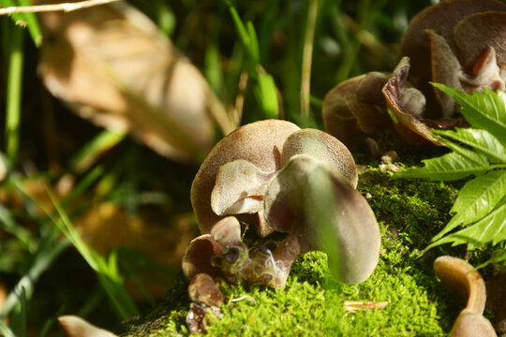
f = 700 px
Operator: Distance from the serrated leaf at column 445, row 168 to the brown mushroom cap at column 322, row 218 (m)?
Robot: 0.038 metres
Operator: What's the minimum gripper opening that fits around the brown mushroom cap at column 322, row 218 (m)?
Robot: 0.024 metres
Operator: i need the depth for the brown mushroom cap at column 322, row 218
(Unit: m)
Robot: 0.161 metres
